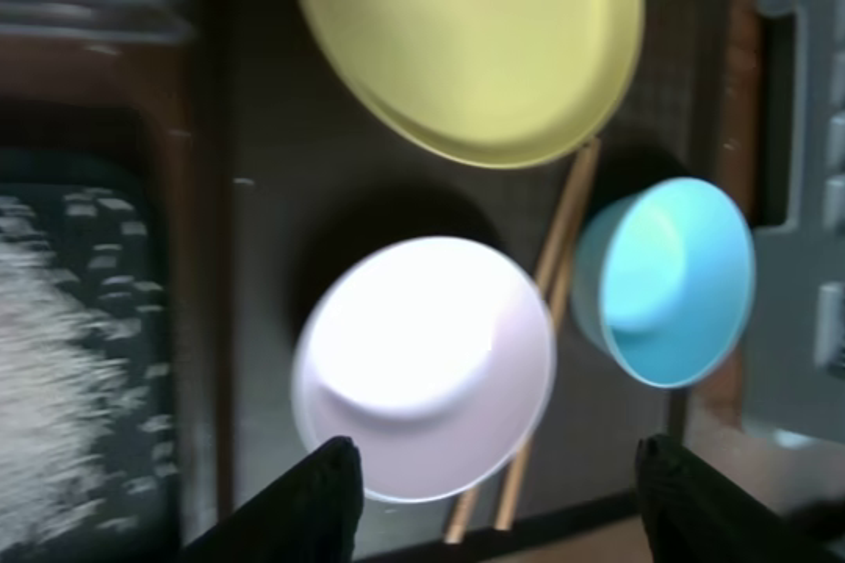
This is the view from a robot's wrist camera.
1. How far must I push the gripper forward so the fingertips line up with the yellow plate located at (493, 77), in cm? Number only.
21.9
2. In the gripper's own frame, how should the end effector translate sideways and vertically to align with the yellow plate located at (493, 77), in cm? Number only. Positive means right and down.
-0.1, -5.1
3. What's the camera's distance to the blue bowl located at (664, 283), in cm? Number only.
33.9
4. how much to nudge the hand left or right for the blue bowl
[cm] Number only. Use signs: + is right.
+11.3
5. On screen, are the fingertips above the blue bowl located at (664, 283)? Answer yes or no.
No.
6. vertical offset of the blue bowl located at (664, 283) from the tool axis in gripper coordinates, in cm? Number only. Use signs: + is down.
+7.8
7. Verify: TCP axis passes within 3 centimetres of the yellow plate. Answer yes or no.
No.
